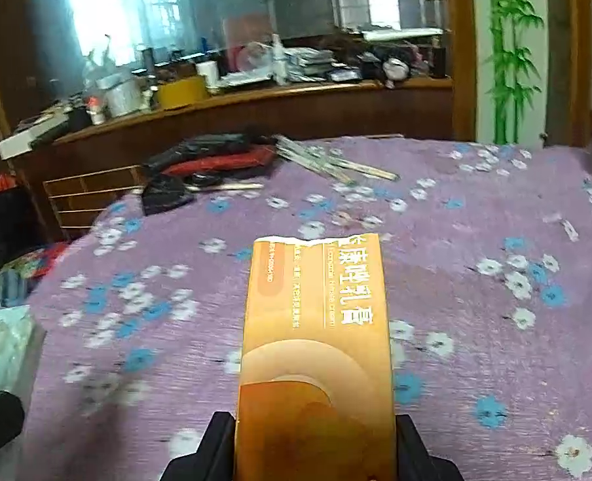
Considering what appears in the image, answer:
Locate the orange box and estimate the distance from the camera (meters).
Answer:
(317, 391), 0.107 meters

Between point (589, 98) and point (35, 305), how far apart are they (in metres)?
0.961

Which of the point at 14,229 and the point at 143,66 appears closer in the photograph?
the point at 143,66

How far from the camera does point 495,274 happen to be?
0.293 m

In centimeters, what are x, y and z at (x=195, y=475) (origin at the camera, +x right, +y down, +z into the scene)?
(-2.3, 5.2, 7.7)

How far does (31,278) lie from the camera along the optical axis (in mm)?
864

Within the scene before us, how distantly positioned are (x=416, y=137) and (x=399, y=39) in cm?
21.9

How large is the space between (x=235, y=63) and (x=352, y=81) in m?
0.295

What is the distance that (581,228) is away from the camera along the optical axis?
0.345 m

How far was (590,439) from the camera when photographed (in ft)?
0.506

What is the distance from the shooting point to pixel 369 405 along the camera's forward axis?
0.102 meters

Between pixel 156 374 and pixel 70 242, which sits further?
pixel 70 242

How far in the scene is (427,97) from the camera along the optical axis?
0.705 metres

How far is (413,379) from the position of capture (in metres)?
0.216

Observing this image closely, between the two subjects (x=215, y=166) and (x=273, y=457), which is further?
(x=215, y=166)

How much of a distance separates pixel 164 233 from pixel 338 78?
0.466 metres

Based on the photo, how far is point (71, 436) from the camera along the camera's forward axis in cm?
20.5

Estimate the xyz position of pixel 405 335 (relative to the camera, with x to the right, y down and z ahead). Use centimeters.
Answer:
(7.1, 6.0, 24.9)
